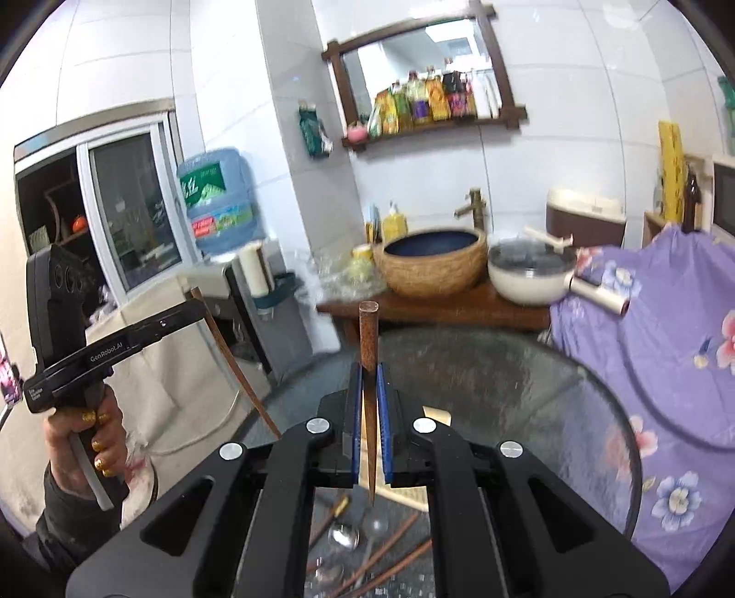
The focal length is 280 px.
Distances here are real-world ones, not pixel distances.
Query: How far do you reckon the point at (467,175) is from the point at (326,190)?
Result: 57.0 cm
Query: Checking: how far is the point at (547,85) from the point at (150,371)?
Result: 190.1 cm
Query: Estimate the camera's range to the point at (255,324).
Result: 99.0 cm
